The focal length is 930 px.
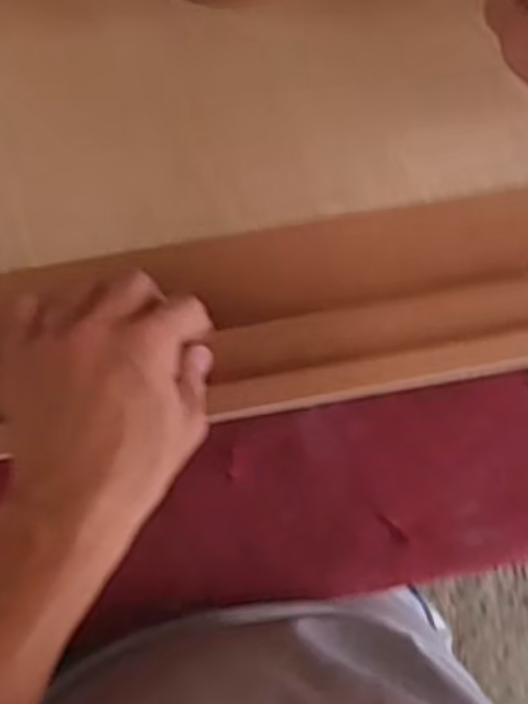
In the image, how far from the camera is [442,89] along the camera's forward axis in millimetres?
464

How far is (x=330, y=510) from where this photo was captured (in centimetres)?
51.0

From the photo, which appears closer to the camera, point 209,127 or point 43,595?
point 43,595

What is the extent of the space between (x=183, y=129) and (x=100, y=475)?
0.608 feet

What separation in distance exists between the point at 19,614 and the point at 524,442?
284 mm

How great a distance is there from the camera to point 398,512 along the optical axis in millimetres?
510

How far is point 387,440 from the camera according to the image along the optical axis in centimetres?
50.9

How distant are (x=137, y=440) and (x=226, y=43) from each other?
0.208 m

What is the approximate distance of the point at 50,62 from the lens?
46.2 cm

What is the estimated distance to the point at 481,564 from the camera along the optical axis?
19.98 inches

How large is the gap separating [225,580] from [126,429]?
0.164 meters

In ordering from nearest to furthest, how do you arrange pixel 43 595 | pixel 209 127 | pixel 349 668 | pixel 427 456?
pixel 43 595
pixel 349 668
pixel 209 127
pixel 427 456

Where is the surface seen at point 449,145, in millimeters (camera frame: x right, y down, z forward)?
(95, -106, 467)

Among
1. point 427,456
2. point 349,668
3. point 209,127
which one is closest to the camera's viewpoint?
point 349,668

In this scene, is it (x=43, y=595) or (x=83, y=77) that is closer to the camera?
(x=43, y=595)

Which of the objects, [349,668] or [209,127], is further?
[209,127]

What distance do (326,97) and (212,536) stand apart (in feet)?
0.784

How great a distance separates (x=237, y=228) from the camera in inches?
18.23

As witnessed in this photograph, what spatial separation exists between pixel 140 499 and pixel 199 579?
139 mm

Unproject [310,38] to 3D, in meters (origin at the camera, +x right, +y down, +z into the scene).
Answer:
(0.024, -0.157, 0.460)

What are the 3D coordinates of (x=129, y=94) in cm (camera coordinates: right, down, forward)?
(-6.7, -12.9, 46.3)

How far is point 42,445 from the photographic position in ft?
1.257

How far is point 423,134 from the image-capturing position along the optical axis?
467 millimetres
